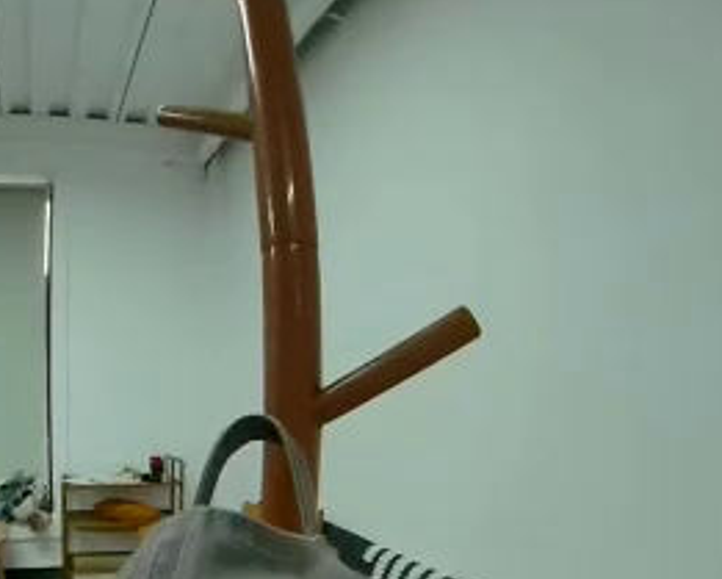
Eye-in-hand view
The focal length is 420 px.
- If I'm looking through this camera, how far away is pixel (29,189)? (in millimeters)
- 2100 millimeters
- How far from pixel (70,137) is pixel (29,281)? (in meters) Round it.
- 0.91 meters
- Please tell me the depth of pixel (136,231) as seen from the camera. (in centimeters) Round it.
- 239 centimeters
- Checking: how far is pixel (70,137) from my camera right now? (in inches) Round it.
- 83 inches
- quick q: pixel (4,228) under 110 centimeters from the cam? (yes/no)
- no
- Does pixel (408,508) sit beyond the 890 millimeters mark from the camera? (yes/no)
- yes
